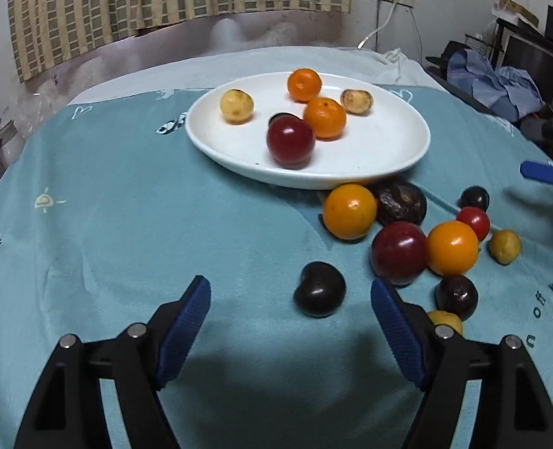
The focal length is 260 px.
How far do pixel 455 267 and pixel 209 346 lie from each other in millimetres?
156

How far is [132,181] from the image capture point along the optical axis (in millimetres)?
227

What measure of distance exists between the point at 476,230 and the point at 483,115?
0.995 feet

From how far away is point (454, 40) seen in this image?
2.964 ft

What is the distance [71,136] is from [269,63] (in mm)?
402

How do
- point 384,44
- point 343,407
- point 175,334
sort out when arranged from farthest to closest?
point 384,44, point 343,407, point 175,334

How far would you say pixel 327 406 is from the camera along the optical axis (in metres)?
0.109

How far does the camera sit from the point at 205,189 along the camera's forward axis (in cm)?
21.6

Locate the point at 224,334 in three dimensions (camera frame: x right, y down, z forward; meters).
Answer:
(-0.030, 0.063, 0.138)

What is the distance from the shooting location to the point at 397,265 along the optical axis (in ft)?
0.454

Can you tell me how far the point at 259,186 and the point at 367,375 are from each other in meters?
0.162

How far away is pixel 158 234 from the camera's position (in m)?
0.185

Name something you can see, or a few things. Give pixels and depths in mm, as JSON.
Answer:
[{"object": "red plum", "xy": [290, 140], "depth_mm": 201}, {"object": "teal tablecloth", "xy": [162, 237], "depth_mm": 183}, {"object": "white plate", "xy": [375, 160], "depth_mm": 231}]

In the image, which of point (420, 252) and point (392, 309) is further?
point (420, 252)

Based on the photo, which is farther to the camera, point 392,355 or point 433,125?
point 433,125

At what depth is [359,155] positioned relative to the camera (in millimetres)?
238

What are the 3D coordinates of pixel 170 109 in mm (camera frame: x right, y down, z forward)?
(-153, -161, 326)

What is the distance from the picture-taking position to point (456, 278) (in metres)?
0.131
